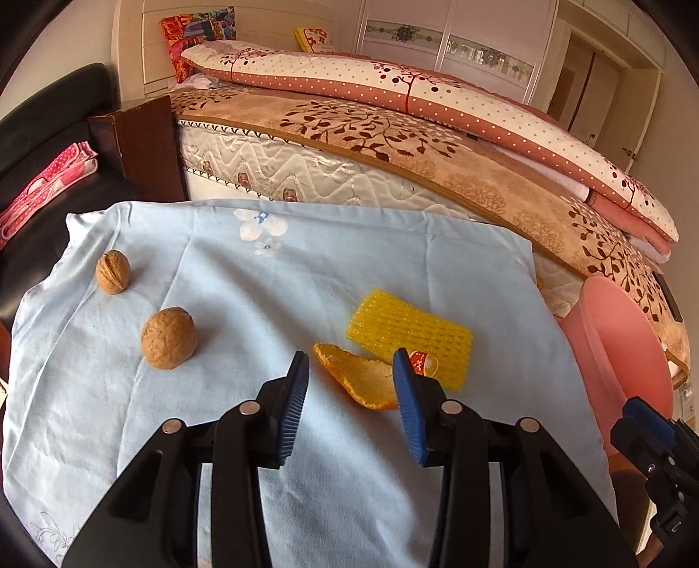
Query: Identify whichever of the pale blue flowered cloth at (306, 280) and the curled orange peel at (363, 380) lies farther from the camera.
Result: Measured from the camera, the farther of the pale blue flowered cloth at (306, 280) and the curled orange peel at (363, 380) is the pale blue flowered cloth.
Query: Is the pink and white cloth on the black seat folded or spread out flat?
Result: Folded
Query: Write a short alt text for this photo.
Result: A robot gripper reaches over a blue cloth holding two walnuts, a piece of orange peel and a yellow textured item, with a bed behind.
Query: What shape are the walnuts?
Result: Roughly round
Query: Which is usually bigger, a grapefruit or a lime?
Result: A grapefruit
